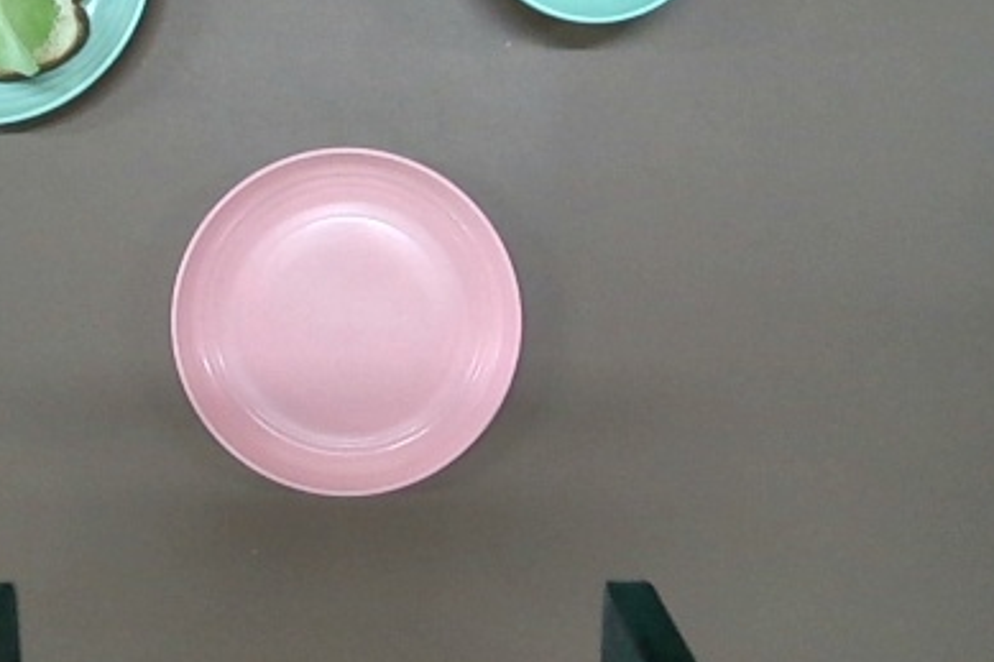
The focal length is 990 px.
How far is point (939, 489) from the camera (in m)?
0.59
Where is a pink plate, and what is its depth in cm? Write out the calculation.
Location: (348, 320)
Opposite edges: (172, 323), (522, 323)
Span in the image = 522 - 172 = 350 px
Physical span ≈ 19.8 cm
Distance = focal length × physical span / span in the image = 990 × 19.8 / 350 = 56.0 cm
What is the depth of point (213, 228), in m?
0.56
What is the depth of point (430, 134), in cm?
58.1
